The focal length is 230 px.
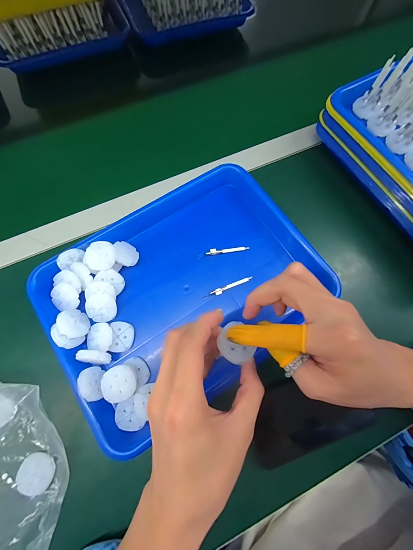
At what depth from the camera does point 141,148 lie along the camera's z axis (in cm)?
79.2

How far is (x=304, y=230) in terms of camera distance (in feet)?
1.732

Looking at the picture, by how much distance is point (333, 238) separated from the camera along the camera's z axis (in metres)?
0.468

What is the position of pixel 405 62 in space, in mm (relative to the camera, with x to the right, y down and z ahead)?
(257, -275, 301)

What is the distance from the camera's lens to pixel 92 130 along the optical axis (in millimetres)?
725

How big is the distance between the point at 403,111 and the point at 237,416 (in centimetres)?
46.9

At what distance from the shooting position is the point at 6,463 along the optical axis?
0.251 meters

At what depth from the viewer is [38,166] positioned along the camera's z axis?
0.669 metres

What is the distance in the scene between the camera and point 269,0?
1257mm

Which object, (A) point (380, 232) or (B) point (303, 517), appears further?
(A) point (380, 232)

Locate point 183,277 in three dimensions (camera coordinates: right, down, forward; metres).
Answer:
(-0.031, 0.003, 0.315)

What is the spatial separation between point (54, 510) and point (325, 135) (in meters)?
0.584

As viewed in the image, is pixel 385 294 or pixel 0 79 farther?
pixel 0 79

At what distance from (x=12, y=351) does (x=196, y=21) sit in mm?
659

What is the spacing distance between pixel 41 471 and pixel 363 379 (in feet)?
1.083

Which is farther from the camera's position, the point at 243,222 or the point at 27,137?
the point at 27,137

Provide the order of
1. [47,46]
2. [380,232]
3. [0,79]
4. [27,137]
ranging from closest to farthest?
[380,232] → [47,46] → [0,79] → [27,137]

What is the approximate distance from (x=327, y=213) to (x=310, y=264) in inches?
8.14

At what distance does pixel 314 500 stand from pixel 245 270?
32.6 cm

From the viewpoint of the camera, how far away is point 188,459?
15.6cm

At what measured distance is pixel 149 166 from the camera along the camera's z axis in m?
0.830

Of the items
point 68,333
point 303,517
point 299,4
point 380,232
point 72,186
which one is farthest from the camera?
point 299,4

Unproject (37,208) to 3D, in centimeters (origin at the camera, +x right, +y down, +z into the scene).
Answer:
(-50.4, -19.7, 69.3)
